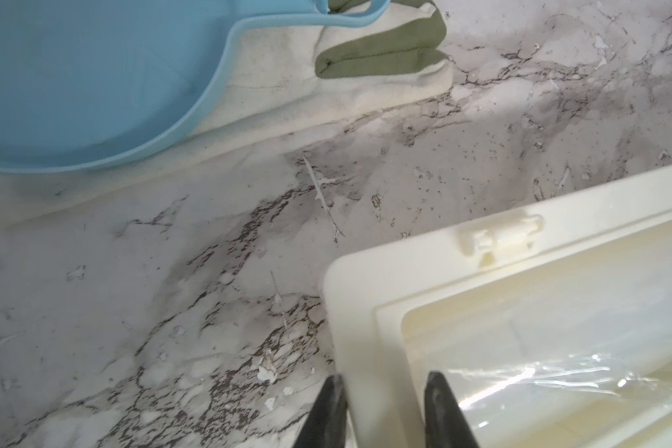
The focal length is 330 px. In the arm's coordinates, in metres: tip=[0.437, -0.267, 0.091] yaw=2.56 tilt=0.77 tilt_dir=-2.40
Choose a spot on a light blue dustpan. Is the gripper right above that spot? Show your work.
Light blue dustpan: at (92, 3)
Where the gripper would land: (377, 387)
Error right in the image ≈ -0.131 m
Error up in the image ≈ 0.153 m
Image right, in the arm's axes = (cos(yaw), sin(yaw)) = (cos(2.56), sin(2.56)) = (-0.836, 0.549)
Image up, in the arm's axes = (-sin(yaw), cos(yaw)) = (-0.549, -0.836)
Move = error right · image right + error up · image up = -0.131 · (-0.836, 0.549) + 0.153 · (-0.549, -0.836) = (0.026, -0.200) m
Goal = tip + move = (0.437, -0.267) + (0.026, -0.200) = (0.463, -0.467) m
Distance to move = √(0.026² + (-0.200)²) = 0.202 m
Lined up (within 0.02 m)? 0.202 ≥ 0.02, so no
